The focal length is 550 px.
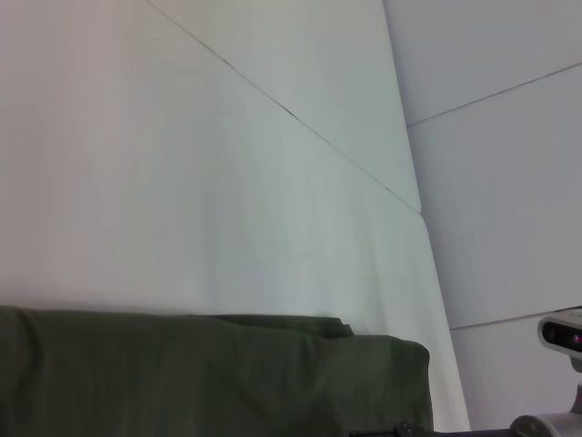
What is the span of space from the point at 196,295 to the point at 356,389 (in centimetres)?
22.8

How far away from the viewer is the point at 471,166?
3.178 feet

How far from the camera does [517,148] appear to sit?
93.2 centimetres

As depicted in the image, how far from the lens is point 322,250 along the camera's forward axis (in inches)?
21.92

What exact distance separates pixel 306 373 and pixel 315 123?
0.296 m

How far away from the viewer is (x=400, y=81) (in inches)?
42.01

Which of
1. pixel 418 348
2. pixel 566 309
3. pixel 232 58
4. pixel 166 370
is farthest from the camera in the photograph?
pixel 566 309

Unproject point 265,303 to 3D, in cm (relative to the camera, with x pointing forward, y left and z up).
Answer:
(43.5, 1.5, -6.4)

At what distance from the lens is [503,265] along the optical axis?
0.912 m

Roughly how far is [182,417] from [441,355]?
604 mm

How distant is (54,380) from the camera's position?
0.224 meters

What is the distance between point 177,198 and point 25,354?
0.176m

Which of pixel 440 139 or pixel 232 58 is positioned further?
pixel 440 139

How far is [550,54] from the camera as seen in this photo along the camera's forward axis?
931 mm

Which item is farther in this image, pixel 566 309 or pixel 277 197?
pixel 566 309

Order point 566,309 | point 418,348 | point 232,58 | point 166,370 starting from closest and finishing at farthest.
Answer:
point 166,370
point 232,58
point 418,348
point 566,309

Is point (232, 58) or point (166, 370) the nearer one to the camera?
point (166, 370)

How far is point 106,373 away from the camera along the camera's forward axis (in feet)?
0.830

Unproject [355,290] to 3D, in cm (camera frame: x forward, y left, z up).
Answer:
(60.5, -7.6, -7.5)

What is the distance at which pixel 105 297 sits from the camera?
0.297m

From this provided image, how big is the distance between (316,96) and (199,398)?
42.3 cm

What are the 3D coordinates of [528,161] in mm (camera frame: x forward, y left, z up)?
(920, -401, 100)

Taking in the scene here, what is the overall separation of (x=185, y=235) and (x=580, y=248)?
0.712 metres
